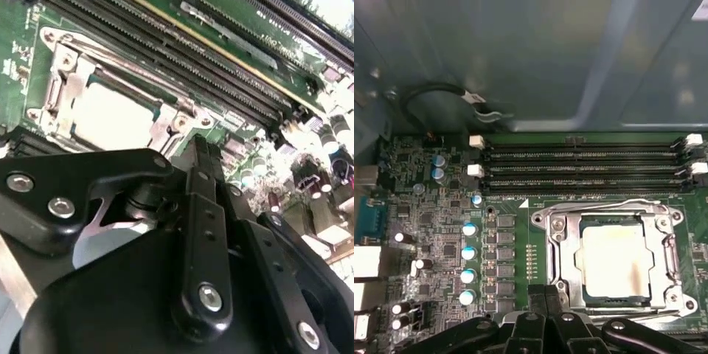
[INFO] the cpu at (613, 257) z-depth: 7.2 in
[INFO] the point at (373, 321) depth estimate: 6.6 in
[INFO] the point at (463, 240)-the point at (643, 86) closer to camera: The point at (643, 86)
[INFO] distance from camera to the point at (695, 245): 7.6 in
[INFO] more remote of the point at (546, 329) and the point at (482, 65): The point at (482, 65)
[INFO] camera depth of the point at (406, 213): 7.7 in
